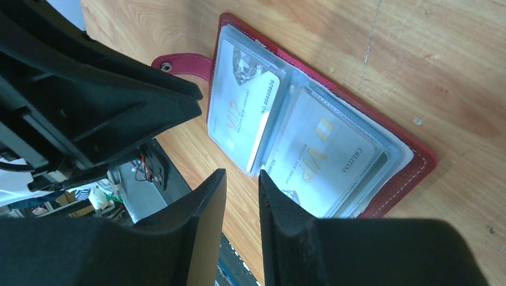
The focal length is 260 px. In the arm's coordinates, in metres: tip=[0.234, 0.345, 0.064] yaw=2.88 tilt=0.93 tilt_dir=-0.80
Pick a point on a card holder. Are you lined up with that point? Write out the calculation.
Card holder: at (294, 128)
Spot straight below the gripper: (281, 156)
Gap right in the image ≈ 0.010 m
Gap up in the image ≈ 0.022 m
Image right, in the arm's axes = (cos(yaw), sin(yaw)) = (cos(2.88), sin(2.88)) = (-0.966, 0.259)
Image up, in the arm's axes = (-sin(yaw), cos(yaw)) = (-0.259, -0.966)
Move = gap right · image right + gap up · image up = 0.010 · (-0.966, 0.259) + 0.022 · (-0.259, -0.966) = (-0.015, -0.019) m
Goal = tip + move = (0.234, 0.345) + (-0.015, -0.019) = (0.219, 0.326) m
Distance to move = √((-0.015)² + (-0.019)²) = 0.024 m
Lined up (within 0.02 m)? 0.024 ≥ 0.02, so no
